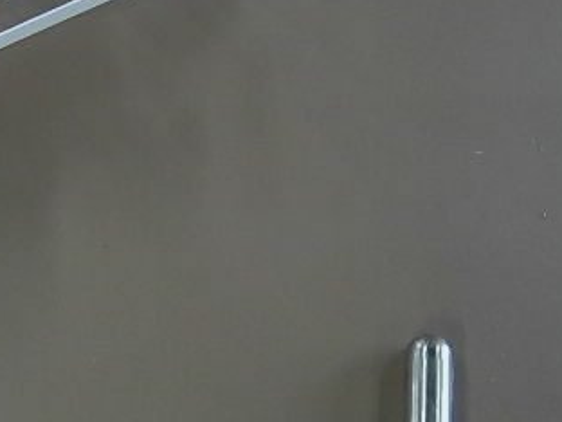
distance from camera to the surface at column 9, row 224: 18 inches
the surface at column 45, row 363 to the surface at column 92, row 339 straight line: 1 inch
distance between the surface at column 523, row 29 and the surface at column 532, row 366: 8 inches
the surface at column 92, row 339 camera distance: 17 inches
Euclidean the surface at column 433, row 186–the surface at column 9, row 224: 9 inches
